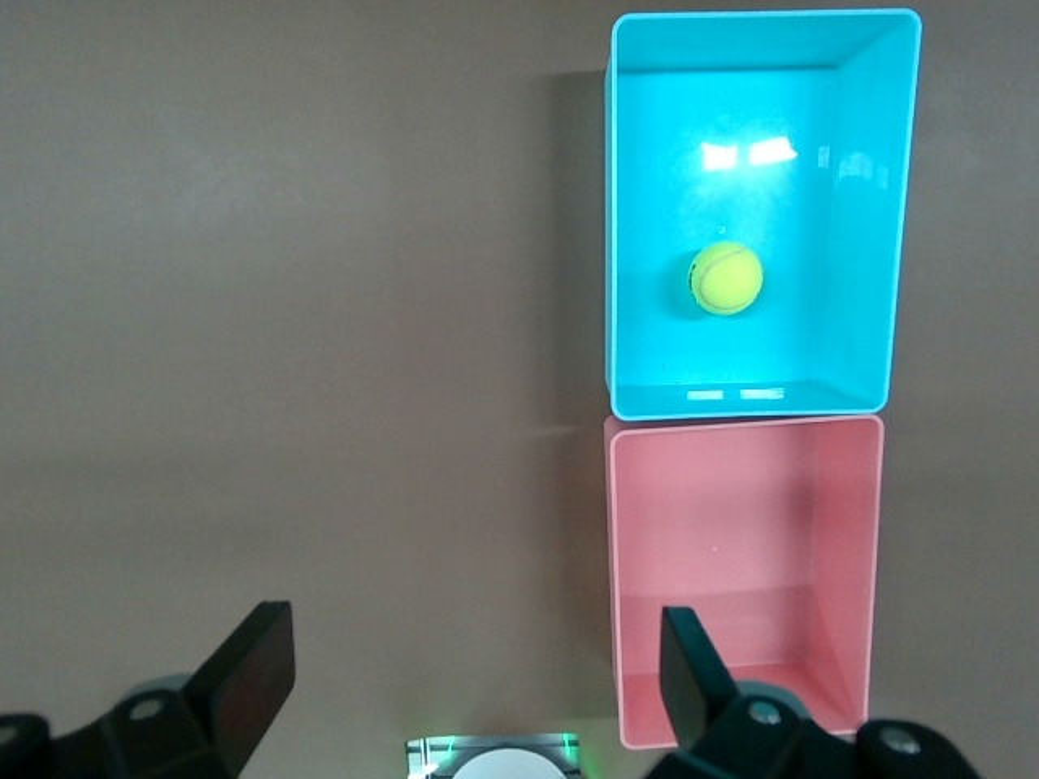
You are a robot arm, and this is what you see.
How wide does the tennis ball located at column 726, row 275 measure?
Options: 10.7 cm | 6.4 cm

6.4 cm

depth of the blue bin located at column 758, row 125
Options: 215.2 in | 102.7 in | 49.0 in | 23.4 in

23.4 in

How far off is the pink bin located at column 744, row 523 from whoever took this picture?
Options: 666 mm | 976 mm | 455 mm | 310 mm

666 mm

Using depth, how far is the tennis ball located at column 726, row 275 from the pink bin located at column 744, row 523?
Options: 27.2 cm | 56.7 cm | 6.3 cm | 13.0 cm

27.2 cm

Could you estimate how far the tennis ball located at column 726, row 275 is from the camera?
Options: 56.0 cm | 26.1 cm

56.0 cm

